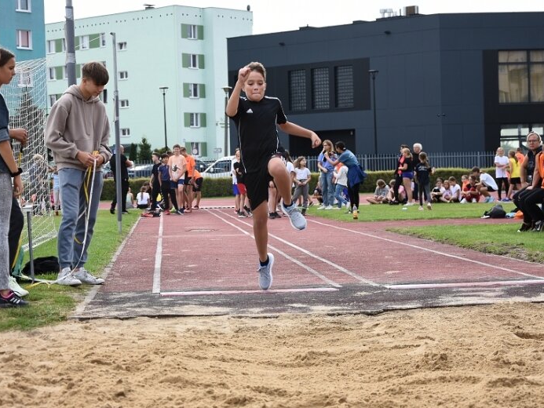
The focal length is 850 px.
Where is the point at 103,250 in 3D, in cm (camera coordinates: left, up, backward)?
(233, -65, -1179)

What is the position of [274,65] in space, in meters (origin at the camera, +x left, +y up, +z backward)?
(-0.15, 8.62, -53.13)

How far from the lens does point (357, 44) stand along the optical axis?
5032cm

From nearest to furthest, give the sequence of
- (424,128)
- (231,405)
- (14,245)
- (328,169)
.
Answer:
(231,405), (14,245), (328,169), (424,128)

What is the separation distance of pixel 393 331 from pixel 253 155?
7.40 feet

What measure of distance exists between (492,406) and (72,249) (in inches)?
204

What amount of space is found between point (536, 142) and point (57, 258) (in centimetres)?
898

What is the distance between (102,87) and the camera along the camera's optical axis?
781 cm

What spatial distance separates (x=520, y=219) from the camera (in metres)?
17.8

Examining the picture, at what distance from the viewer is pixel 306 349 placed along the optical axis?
16.4 ft

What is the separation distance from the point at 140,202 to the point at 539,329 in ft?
76.4

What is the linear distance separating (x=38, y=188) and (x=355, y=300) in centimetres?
874

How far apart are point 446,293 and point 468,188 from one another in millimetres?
21950

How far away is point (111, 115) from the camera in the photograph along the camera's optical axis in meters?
71.5

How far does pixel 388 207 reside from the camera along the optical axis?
25624 millimetres

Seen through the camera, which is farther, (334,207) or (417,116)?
(417,116)

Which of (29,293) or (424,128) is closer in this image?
(29,293)

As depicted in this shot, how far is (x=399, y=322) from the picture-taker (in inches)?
228

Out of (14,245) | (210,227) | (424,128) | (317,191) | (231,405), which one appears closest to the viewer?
(231,405)

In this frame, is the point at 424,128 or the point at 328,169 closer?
the point at 328,169

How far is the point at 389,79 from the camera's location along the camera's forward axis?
49.2 meters

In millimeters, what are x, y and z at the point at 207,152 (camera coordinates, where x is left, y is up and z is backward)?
(5780, 4616, -76642)

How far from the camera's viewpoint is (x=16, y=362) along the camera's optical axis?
4.56 m
